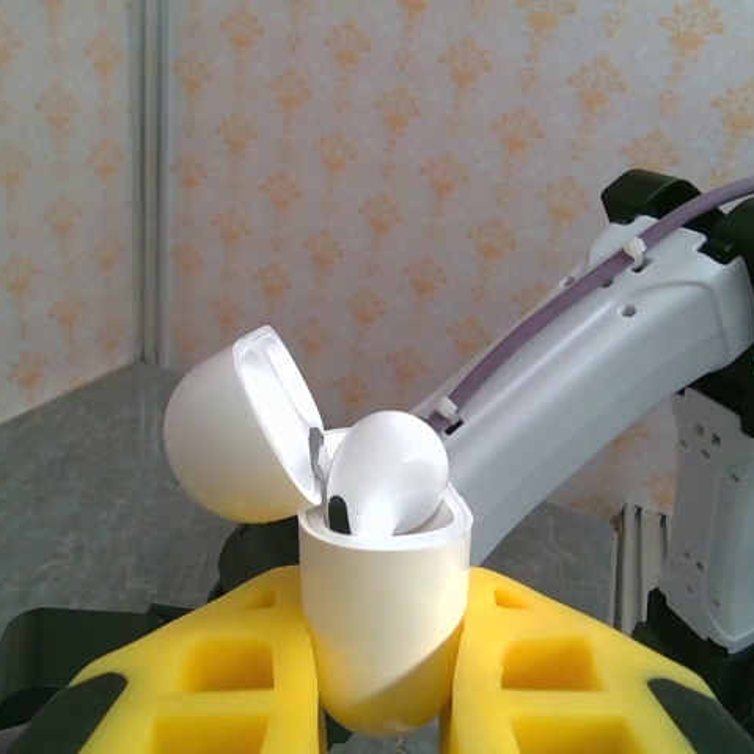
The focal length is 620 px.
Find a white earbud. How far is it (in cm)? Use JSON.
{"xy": [388, 475], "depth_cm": 7.3}
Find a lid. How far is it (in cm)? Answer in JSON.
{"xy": [242, 424], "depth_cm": 6.4}
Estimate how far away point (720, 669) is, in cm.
39.7
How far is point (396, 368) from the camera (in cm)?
83.3
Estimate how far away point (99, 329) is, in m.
0.876
